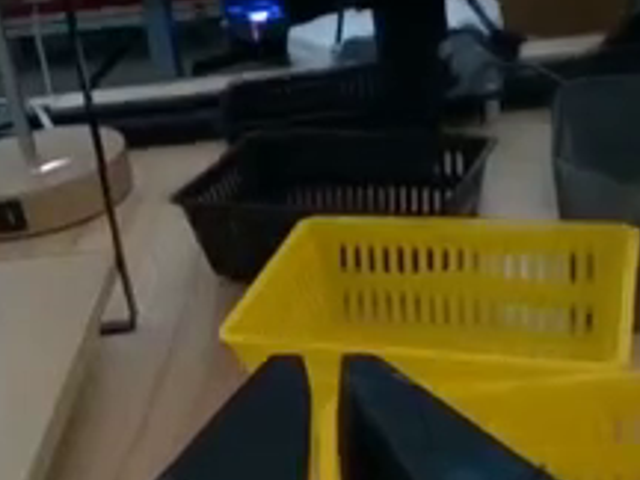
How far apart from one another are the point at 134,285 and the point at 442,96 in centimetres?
30.5

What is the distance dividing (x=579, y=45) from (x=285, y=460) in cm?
85.7

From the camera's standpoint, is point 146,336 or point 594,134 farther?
point 594,134

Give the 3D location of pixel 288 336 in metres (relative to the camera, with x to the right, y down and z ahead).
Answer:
(-0.015, 0.044, 0.435)

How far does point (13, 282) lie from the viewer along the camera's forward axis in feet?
1.616

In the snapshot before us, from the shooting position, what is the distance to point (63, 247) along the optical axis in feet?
2.047

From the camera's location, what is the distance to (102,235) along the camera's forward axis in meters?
0.634

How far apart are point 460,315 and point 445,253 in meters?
0.032

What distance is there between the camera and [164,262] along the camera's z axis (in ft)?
1.907

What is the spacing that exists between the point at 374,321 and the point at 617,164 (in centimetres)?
22.0

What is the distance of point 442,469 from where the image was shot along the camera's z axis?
7.7 centimetres

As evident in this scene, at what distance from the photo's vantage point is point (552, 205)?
59.3 cm

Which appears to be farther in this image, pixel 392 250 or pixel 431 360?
pixel 392 250

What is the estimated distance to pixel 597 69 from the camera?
75.5 cm

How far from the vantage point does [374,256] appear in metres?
0.461

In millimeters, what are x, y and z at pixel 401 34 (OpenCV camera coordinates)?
(60, -154, 724)

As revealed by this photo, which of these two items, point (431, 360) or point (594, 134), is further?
point (594, 134)
